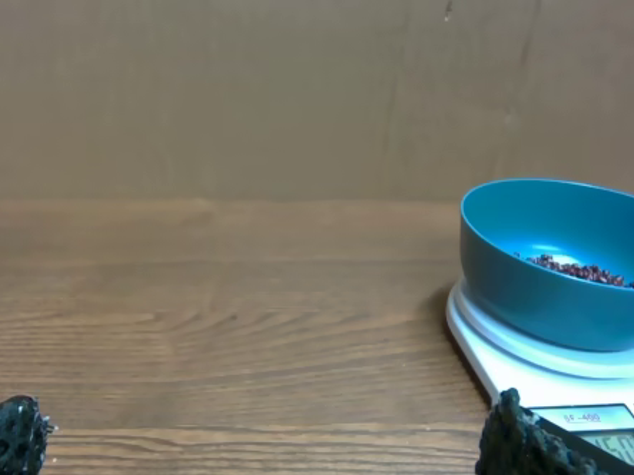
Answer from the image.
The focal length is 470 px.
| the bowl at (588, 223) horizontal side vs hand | right |
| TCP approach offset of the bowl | 291 millimeters |
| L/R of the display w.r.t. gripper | right |
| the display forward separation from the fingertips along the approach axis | 125 millimeters |
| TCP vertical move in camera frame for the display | down |
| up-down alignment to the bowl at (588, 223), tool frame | down by 72 millimeters |
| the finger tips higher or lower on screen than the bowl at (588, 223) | lower |
